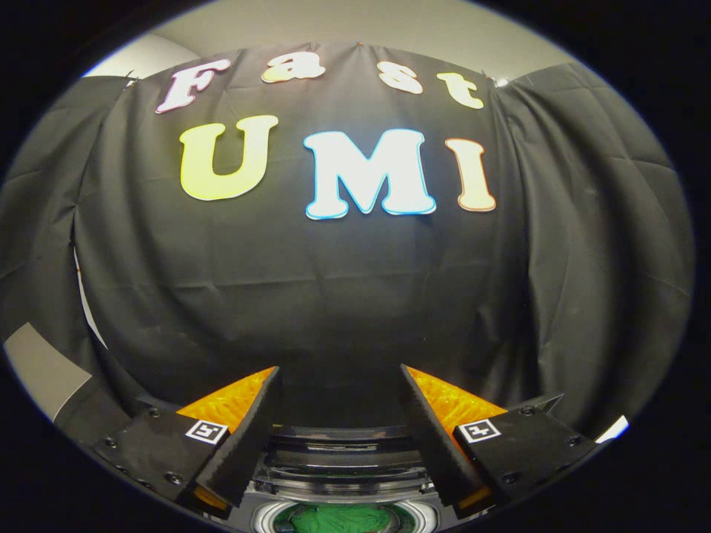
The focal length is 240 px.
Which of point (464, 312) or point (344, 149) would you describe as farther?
point (464, 312)

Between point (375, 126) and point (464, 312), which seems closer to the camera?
point (375, 126)

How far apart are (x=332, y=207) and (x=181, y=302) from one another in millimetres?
567

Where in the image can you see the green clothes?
[342, 518]

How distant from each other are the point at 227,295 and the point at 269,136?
556 millimetres

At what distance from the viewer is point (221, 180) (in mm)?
569

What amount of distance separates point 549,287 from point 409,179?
554mm

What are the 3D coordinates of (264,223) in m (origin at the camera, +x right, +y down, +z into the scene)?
(-0.247, -0.136, 0.606)

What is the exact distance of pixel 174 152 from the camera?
1.630ft

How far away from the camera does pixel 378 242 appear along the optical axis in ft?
2.093

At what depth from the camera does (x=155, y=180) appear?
492mm

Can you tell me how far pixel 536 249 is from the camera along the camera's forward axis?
55.6 cm

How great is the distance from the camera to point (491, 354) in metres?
0.730

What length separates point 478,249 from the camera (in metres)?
0.672

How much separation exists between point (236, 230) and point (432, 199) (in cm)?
55.7

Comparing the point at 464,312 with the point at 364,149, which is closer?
the point at 364,149

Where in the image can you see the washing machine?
(342, 474)

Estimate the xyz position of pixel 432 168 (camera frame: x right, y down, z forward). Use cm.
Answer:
(23.2, -33.4, 62.5)

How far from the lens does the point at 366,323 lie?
66.5cm
